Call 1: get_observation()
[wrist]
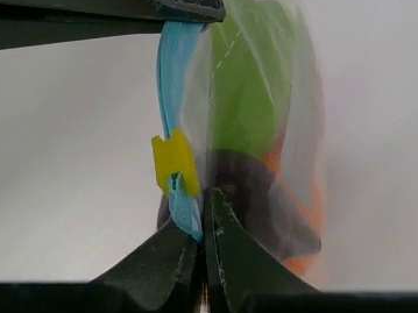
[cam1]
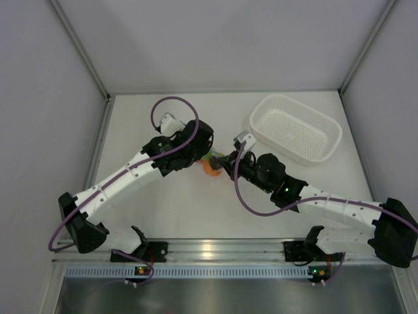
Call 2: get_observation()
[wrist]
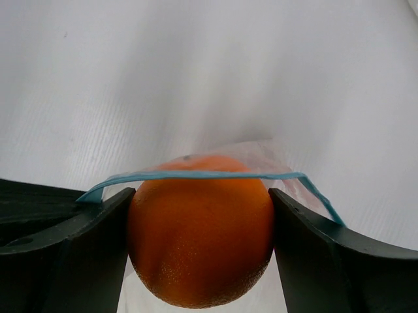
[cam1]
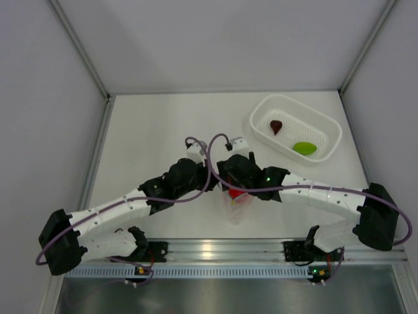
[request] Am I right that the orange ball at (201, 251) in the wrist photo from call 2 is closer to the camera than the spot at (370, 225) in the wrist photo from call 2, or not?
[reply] Yes.
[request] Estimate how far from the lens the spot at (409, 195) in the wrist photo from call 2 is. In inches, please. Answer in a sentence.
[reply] The camera is separated from the spot at (409, 195) in the wrist photo from call 2 by 10.2 inches.
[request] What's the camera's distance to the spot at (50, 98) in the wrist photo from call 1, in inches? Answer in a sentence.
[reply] The photo places the spot at (50, 98) in the wrist photo from call 1 at a depth of 18.7 inches.
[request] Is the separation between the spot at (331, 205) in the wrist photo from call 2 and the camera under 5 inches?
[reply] No.
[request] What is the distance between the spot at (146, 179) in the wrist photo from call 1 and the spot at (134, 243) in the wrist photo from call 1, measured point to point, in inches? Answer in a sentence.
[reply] From the spot at (146, 179) in the wrist photo from call 1 to the spot at (134, 243) in the wrist photo from call 1 it is 2.3 inches.
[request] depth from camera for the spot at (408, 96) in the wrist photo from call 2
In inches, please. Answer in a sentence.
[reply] Measured from the camera, the spot at (408, 96) in the wrist photo from call 2 is 10.2 inches away.
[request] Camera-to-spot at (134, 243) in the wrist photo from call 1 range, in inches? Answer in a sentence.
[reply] The depth of the spot at (134, 243) in the wrist photo from call 1 is 14.9 inches.
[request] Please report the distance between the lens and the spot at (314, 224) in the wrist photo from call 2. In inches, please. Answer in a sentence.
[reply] The spot at (314, 224) in the wrist photo from call 2 has a depth from the camera of 3.6 inches.
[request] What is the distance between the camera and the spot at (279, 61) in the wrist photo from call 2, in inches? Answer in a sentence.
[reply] The depth of the spot at (279, 61) in the wrist photo from call 2 is 10.5 inches.
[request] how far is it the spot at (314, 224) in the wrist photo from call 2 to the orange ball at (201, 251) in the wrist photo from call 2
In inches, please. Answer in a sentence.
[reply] The straight-line distance between the spot at (314, 224) in the wrist photo from call 2 and the orange ball at (201, 251) in the wrist photo from call 2 is 1.7 inches.
